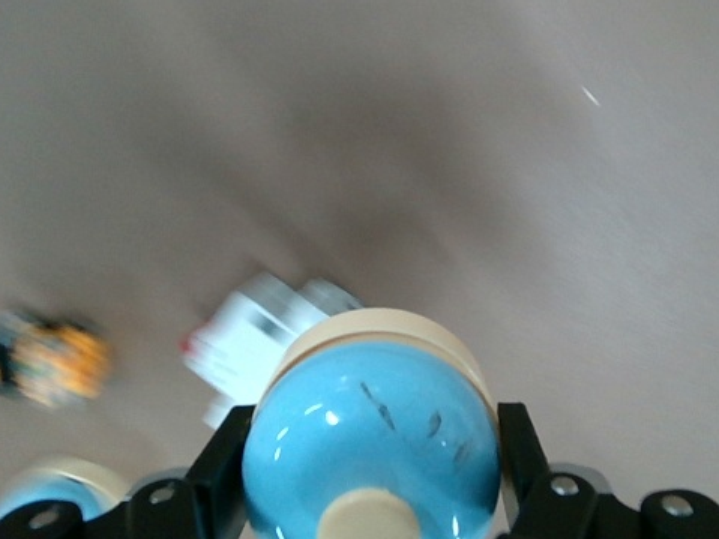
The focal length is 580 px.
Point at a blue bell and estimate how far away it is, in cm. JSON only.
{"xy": [373, 455], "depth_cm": 11.2}
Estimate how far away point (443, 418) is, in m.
0.117
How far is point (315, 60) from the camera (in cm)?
26.3
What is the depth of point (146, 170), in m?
0.281
